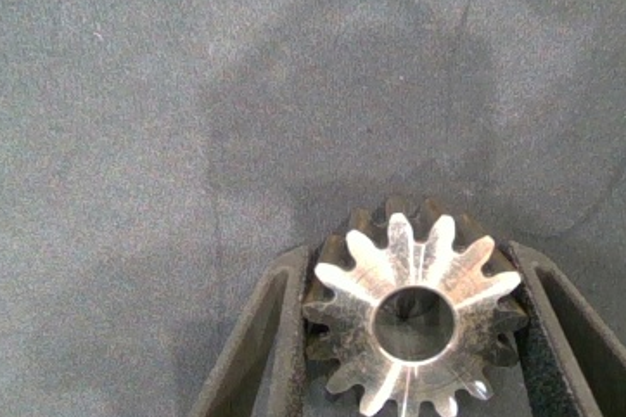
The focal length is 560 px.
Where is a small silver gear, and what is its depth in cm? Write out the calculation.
Location: (407, 336)
Edges: (330, 297), (496, 337)
Apparent size = √((496 - 330)² + (337 - 297)²) = 171 px
Real size ≈ 3.2 cm
Distance = focal length × real size / apparent size = 560 × 3.2 / 171 = 10.5 cm
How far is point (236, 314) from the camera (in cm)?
13.0
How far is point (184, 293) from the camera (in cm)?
12.9
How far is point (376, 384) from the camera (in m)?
0.11
